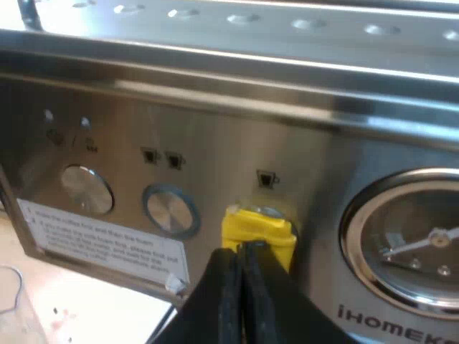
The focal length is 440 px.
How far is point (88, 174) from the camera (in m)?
0.143
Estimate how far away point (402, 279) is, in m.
0.127
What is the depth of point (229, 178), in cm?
12.7
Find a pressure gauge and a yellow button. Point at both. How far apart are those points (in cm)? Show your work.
Pressure gauge: pixel (409, 239), depth ~ 12.0 cm
Yellow button: pixel (258, 226), depth ~ 12.8 cm
Gap across the image ~ 4.0 cm
Depth gap = 12.8 - 12.0 = 0.8 cm
Total distance = sqrt(gap across the image**2 + depth gap**2) = sqrt(4.0**2 + 0.8**2) = 4.1 cm
